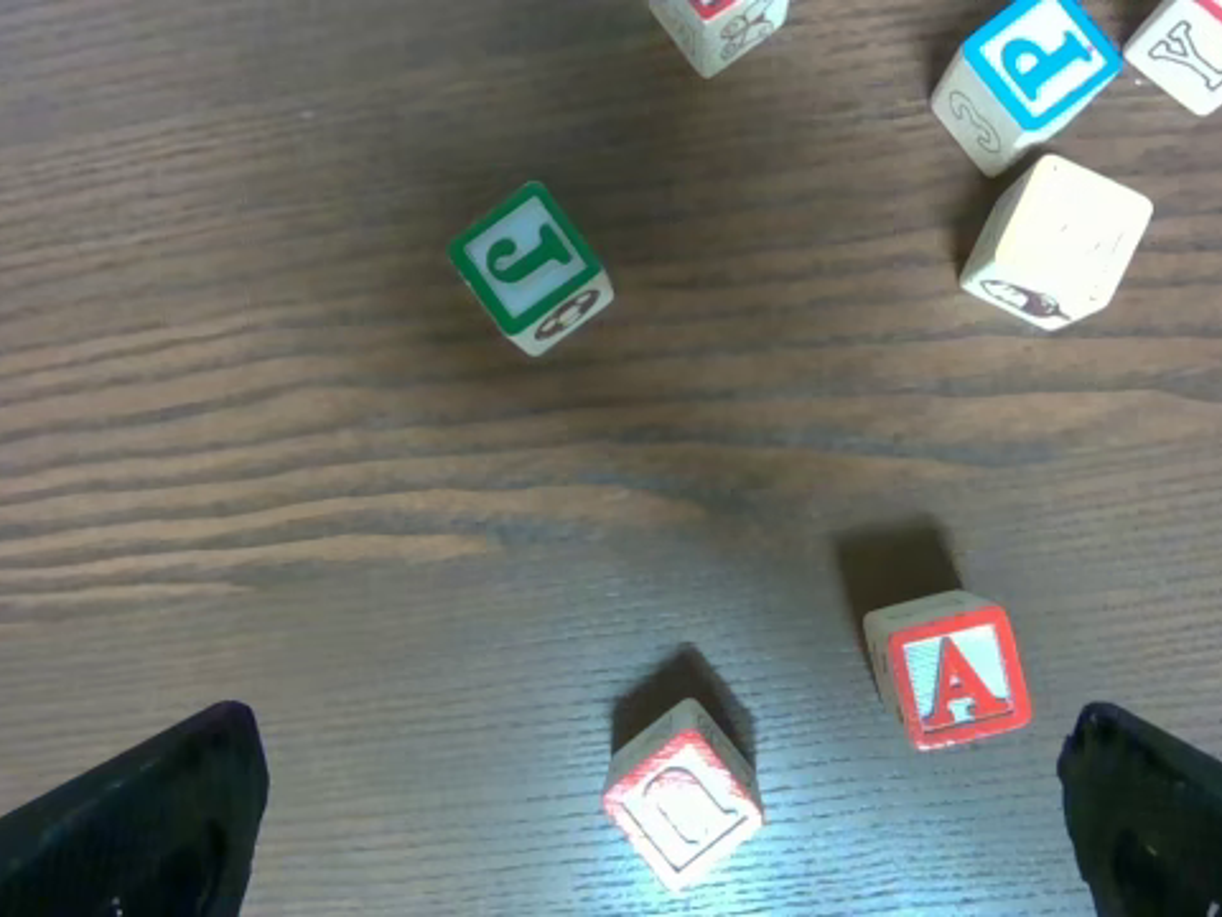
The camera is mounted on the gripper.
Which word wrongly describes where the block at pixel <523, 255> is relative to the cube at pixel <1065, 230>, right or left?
Right.
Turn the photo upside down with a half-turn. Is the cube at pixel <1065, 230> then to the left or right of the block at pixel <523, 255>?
Left.
